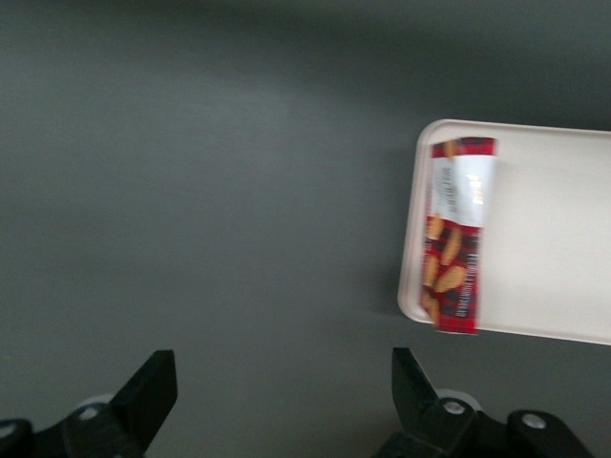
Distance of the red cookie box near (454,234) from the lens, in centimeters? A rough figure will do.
40
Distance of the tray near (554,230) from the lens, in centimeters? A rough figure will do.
46
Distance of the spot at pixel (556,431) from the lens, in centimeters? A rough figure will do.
9
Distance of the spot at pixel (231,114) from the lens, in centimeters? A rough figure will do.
49
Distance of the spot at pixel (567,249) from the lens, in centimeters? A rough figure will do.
46
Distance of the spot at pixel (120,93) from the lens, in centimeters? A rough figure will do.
50
